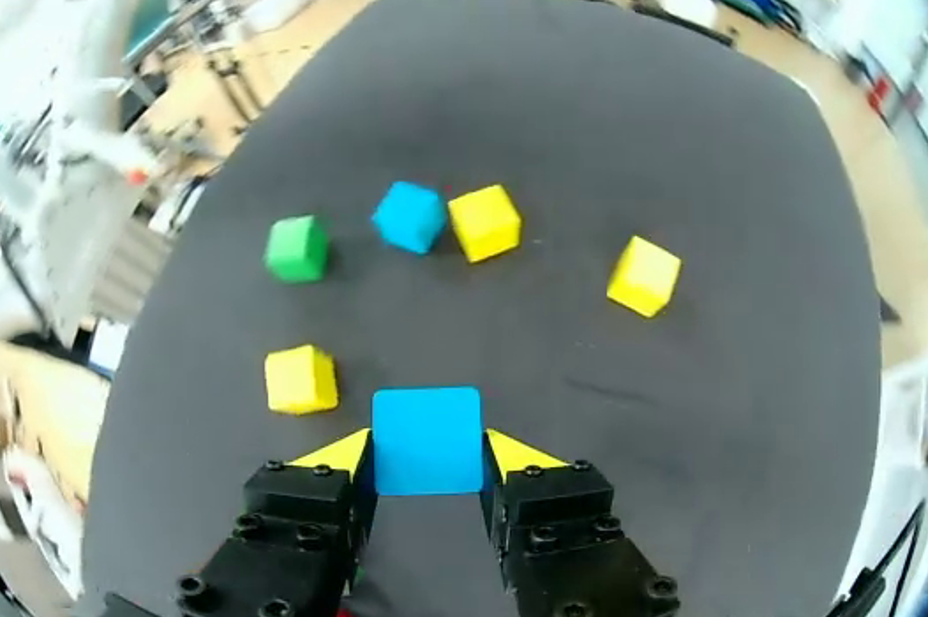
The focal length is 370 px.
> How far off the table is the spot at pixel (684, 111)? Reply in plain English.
It's 0.000 metres up.
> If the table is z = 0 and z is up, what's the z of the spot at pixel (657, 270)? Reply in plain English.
Its height is 0.029 metres.
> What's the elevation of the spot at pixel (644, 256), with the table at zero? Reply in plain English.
It's 0.029 metres up.
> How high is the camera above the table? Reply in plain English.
It's 0.208 metres up.
